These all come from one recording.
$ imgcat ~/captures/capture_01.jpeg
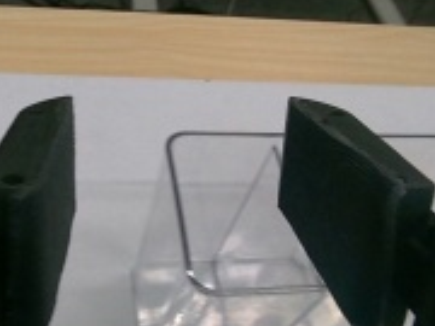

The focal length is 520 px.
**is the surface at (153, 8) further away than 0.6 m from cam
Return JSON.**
{"answer": true}

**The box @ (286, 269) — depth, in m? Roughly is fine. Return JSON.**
{"answer_m": 0.28}

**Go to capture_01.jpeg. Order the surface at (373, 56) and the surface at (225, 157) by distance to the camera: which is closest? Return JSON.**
{"answer": "surface at (225, 157)"}

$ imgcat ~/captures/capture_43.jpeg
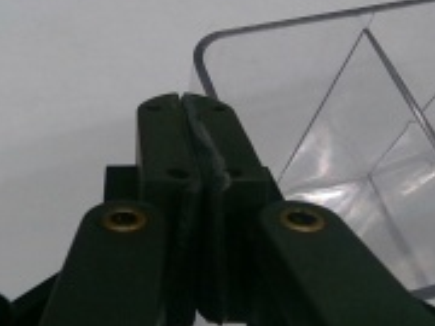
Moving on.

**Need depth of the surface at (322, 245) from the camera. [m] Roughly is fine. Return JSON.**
{"answer_m": 0.07}

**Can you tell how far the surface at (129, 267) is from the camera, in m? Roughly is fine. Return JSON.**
{"answer_m": 0.07}

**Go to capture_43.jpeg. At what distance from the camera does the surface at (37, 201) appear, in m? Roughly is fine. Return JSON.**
{"answer_m": 0.19}

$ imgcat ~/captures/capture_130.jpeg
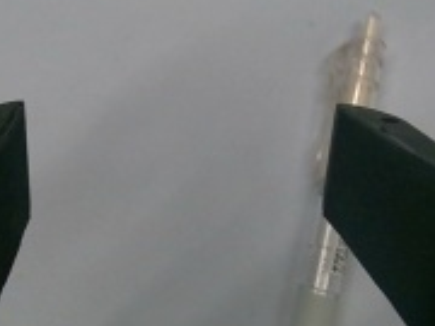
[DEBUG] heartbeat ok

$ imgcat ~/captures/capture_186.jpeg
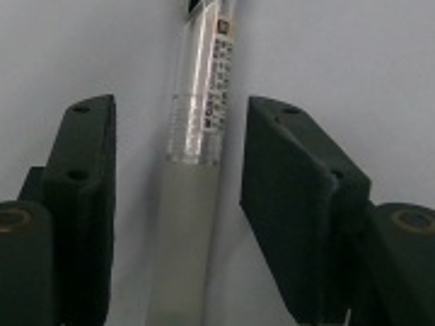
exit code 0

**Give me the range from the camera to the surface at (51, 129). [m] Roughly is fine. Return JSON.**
{"answer_m": 0.12}

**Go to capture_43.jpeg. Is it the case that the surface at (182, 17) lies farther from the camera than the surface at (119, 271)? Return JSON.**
{"answer": true}

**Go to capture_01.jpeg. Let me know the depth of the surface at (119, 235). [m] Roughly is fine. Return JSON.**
{"answer_m": 0.27}

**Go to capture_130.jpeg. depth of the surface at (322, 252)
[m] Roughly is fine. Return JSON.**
{"answer_m": 0.17}

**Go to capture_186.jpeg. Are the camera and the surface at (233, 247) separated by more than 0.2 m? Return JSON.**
{"answer": false}

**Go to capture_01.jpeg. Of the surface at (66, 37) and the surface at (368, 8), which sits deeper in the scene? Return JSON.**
{"answer": "surface at (368, 8)"}

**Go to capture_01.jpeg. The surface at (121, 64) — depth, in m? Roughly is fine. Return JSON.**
{"answer_m": 0.38}

